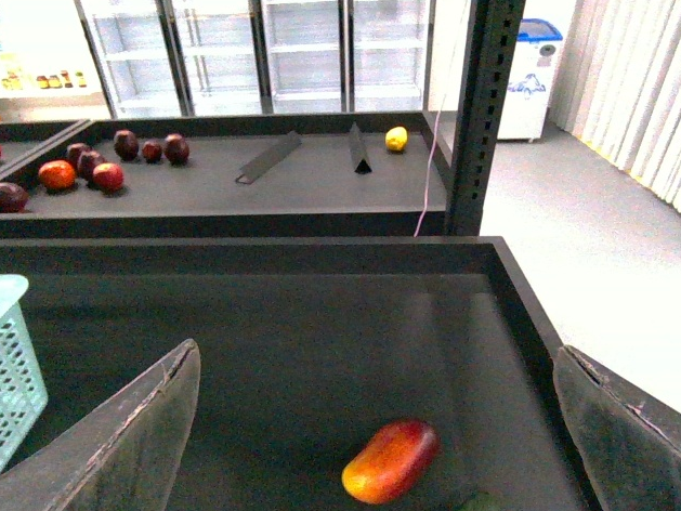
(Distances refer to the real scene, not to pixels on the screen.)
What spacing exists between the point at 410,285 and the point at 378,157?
61.6 cm

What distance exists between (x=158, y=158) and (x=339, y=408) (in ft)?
3.48

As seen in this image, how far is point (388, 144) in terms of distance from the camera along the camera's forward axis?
1344 millimetres

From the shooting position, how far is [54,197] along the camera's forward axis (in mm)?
1124

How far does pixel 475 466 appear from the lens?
489 mm

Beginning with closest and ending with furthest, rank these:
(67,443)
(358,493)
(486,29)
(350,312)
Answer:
(67,443) → (358,493) → (486,29) → (350,312)

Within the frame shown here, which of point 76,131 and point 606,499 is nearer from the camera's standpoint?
point 606,499

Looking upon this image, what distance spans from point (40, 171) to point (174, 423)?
134.3cm

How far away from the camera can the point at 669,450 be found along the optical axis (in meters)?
0.07

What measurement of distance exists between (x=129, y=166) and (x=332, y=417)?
108.3 centimetres

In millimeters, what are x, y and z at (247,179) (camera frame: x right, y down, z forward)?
(-252, -207, 1172)

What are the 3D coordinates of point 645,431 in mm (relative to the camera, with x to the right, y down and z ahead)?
(52, 30, 72)

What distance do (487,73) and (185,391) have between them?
27.07 inches

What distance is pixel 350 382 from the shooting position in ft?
1.97

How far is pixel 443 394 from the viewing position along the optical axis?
0.58 meters

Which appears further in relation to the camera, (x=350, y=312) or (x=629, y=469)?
(x=350, y=312)

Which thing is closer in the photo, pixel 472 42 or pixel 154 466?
pixel 154 466

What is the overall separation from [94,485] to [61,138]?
1.55 meters

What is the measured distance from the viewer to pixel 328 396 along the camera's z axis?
0.58m

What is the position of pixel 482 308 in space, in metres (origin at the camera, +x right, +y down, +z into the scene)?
(0.243, 0.090, 0.735)

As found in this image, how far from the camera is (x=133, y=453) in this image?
2.85 inches

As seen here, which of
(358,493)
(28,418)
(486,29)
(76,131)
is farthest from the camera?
(76,131)

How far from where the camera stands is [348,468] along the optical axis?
0.47 metres
